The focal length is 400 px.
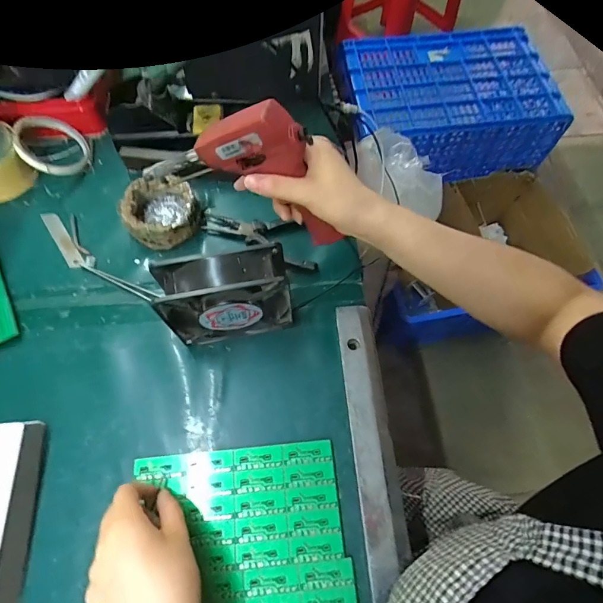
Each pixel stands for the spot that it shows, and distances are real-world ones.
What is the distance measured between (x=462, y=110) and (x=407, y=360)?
0.67 metres

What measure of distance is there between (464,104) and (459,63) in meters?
0.15

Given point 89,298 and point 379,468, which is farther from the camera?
point 89,298

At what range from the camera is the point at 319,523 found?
0.36 m

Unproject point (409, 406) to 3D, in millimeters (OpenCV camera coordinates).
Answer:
(286, 278, 1048)

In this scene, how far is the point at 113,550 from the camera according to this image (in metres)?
0.29

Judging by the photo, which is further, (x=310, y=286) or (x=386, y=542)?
(x=310, y=286)

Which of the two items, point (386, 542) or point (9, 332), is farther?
point (9, 332)

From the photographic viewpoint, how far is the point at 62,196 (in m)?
0.52

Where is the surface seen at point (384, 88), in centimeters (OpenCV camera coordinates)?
(22.0, -56.2, 104.4)

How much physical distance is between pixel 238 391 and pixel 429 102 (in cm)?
93.8

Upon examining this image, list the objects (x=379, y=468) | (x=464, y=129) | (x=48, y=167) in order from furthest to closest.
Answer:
(x=464, y=129), (x=48, y=167), (x=379, y=468)

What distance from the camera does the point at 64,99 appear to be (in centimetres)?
52.1

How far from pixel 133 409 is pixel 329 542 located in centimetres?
23.1

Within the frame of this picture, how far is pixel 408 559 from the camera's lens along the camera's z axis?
1.137ft

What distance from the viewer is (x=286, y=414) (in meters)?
0.41

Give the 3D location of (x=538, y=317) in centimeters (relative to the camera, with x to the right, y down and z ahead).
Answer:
(21.9, 1.5, 36.5)

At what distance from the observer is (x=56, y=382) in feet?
1.37

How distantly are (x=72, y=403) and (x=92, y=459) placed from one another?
0.06 metres

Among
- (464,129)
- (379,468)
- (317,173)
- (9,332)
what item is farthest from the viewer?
(464,129)

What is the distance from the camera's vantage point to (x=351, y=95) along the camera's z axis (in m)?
1.05

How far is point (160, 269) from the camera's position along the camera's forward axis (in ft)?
1.17

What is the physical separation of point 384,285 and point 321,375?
0.57 metres
